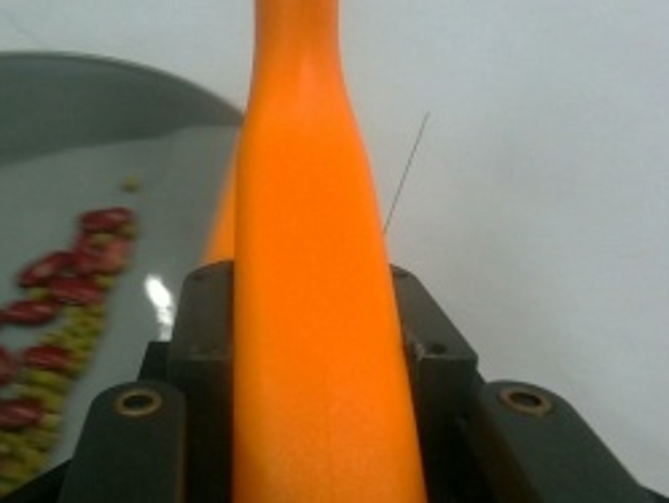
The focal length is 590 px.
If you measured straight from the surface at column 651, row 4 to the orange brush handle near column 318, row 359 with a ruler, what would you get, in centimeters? 21.1 centimeters
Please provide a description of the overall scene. A dark robotic gripper is holding a smooth orange object upright in the center of the view. To the left is a grey, round-edged surface bearing red beans and smaller greenish pieces, and the background is a plain whitish surface.
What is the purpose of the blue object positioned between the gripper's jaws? The object is orange, not blue.
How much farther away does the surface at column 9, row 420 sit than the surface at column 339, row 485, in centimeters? 7.3 centimeters
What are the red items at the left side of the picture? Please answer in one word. Beans
